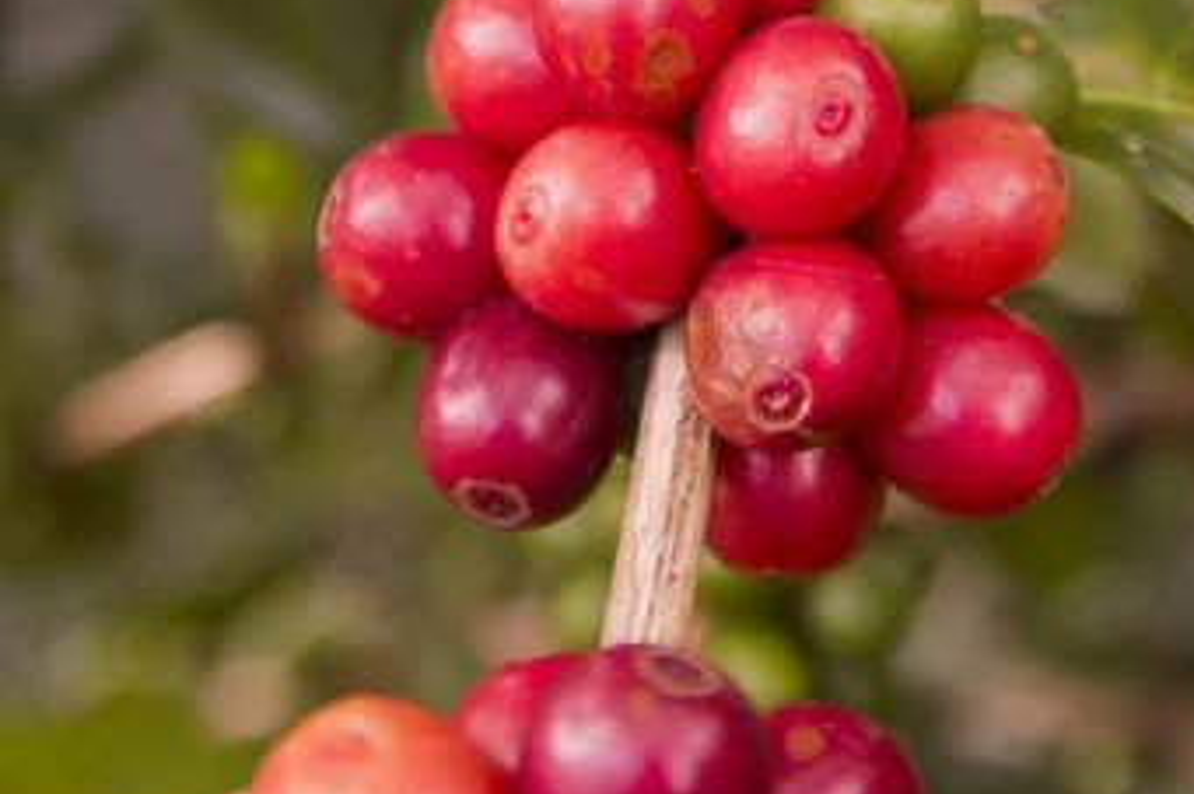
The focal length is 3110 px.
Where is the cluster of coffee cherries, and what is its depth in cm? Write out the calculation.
Position in the image: (719, 211)
Endpoints: (432, 43), (1076, 414)
Apparent size = sqrt((1076 - 432)^2 + (414 - 43)^2) = 743 px
Actual size: about 4.3 cm
Depth = focal length * actual size / apparent size = 3110 * 4.3 / 743 = 18.0 cm
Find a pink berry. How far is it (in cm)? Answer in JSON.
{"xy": [646, 778], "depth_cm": 15.2}
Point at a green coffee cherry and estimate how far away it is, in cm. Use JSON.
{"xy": [908, 19], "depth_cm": 18.6}
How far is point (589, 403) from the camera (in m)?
0.180
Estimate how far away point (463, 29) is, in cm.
18.8
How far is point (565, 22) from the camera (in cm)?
17.6
